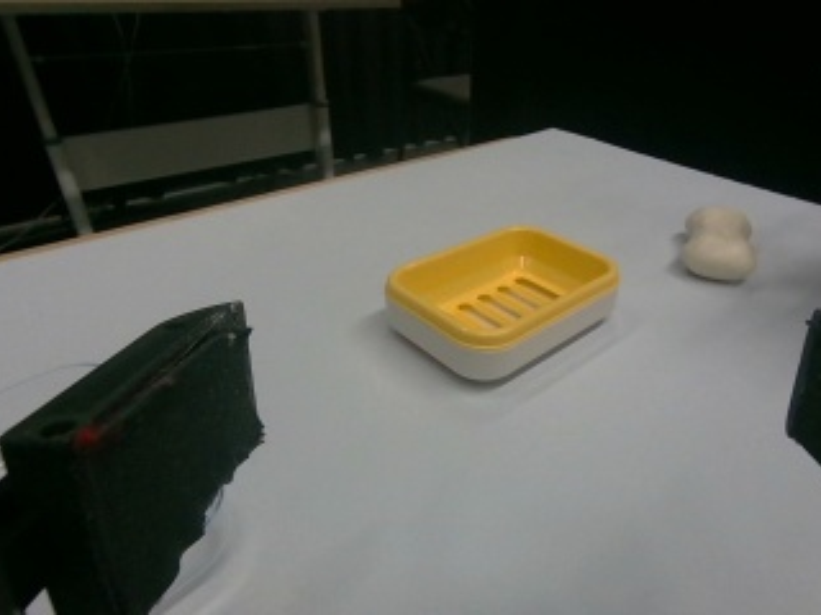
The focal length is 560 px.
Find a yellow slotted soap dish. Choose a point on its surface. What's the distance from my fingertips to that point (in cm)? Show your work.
Where the fingertips would meet: pixel (517, 344), depth ≈ 11.4 cm
Yellow slotted soap dish: pixel (504, 301), depth ≈ 35.7 cm
Forward = object depth - fingertip depth = 35.7 - 11.4 = 24.3 cm
Right of the fingertips ≈ 1.2 cm
Down from the fingertips ≈ -1.2 cm
Total distance = sqrt(forward^2 + right^2 + down^2) = sqrt(24.3^2 + 1.2^2 + (-1.2)^2) = 24.4 cm
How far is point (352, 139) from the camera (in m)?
2.297
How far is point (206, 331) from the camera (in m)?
0.080
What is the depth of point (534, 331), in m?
0.297
